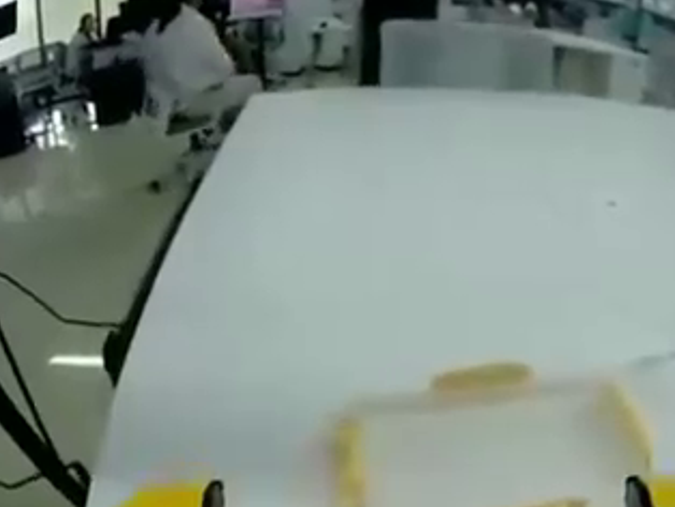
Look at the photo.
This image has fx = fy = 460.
From the camera's viewpoint, the farther of the surface at <188, 286> and the surface at <175, 359> is the surface at <188, 286>.
In terms of distance to the camera, between the surface at <243, 5> and the surface at <575, 181> the larger belongs to the surface at <243, 5>.
Of the surface at <254, 177> and the surface at <581, 104>, the one farther from the camera is the surface at <581, 104>.
From where the picture was taken, the surface at <433, 91> is about 100 cm away.
